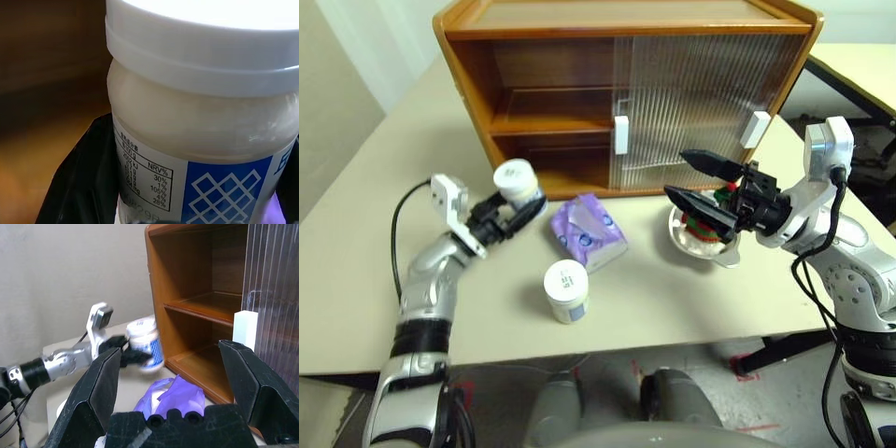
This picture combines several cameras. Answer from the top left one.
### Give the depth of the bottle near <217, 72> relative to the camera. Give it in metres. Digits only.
0.054

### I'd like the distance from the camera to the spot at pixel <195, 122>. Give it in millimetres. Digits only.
61

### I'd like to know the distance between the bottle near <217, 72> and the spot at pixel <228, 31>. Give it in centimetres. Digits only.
0.8

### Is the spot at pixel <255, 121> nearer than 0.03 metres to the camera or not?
no

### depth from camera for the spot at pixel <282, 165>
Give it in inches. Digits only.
2.9

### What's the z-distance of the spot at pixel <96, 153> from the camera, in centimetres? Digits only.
8.0

